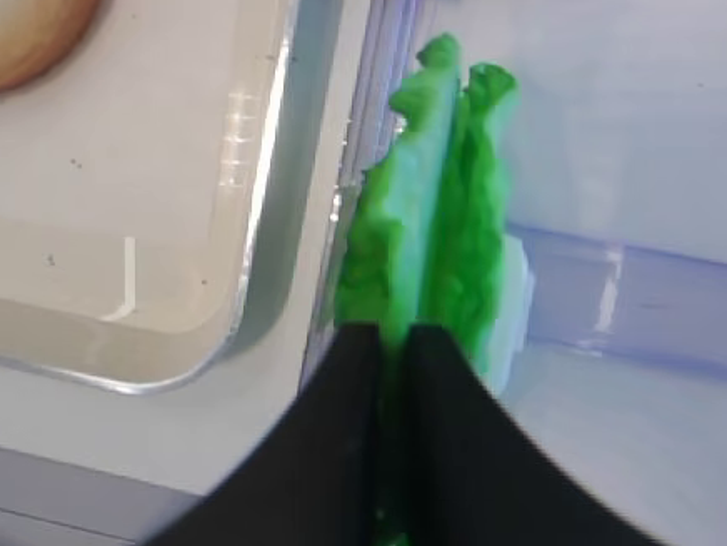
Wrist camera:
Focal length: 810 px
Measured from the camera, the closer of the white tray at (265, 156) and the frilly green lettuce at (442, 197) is the frilly green lettuce.
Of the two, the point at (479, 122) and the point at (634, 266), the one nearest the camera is the point at (479, 122).
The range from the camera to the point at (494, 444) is 8.6 centimeters.
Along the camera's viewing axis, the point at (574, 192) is 23.3 centimeters out.
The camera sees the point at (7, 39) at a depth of 23.0 centimeters.
